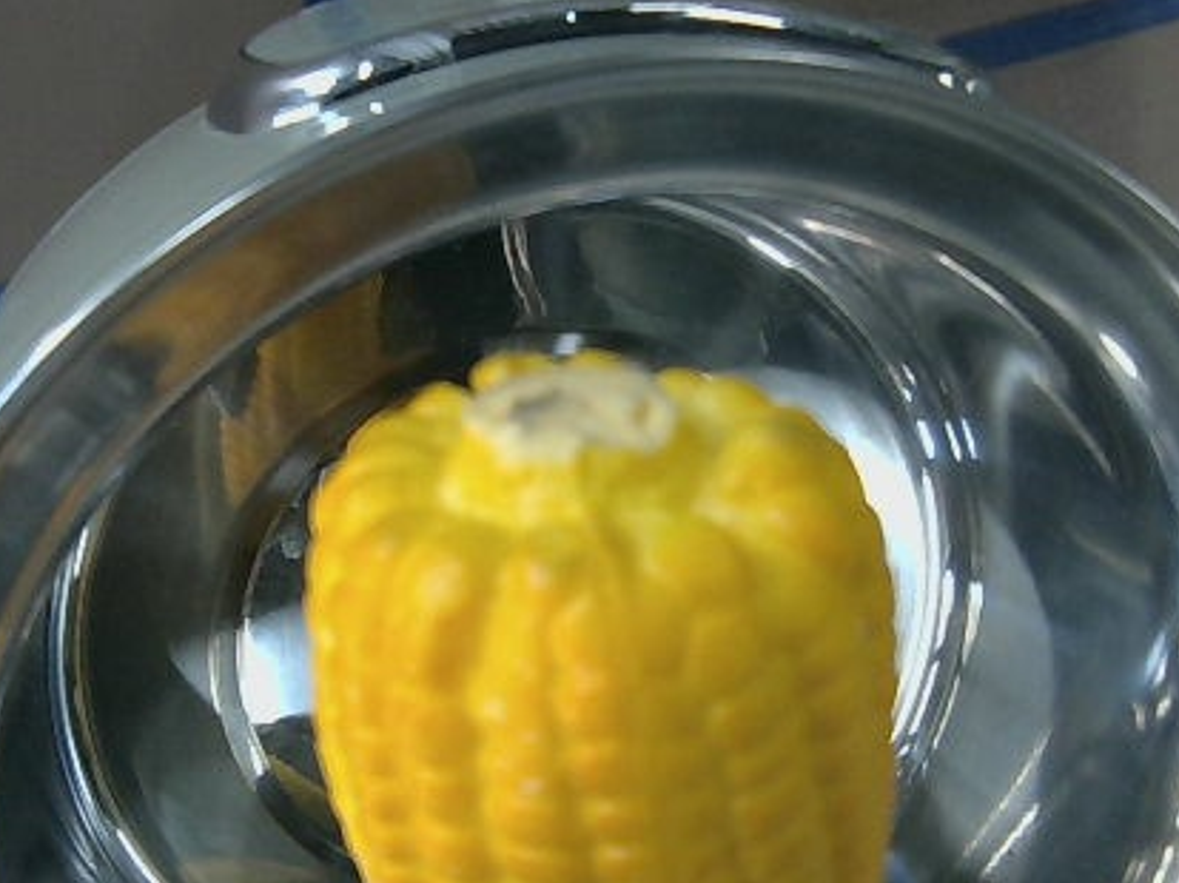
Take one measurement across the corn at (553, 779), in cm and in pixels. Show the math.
Actual span: about 5.3 cm
Endpoints: (328, 779), (892, 779)
Span in the image = 892 - 328 = 564 px
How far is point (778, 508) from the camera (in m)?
0.111
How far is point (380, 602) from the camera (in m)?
0.113
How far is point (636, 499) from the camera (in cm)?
11.1
